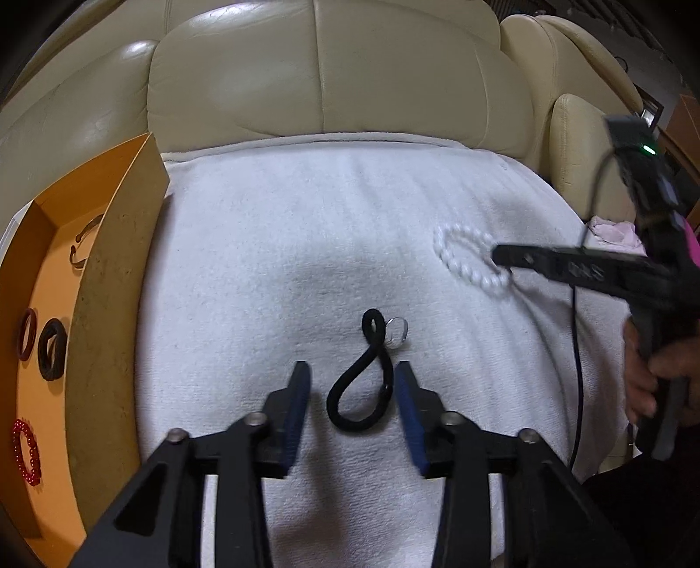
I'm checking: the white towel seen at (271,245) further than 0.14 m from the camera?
yes

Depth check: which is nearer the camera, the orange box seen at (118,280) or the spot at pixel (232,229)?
the orange box seen at (118,280)

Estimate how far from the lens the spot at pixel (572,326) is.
0.180 m

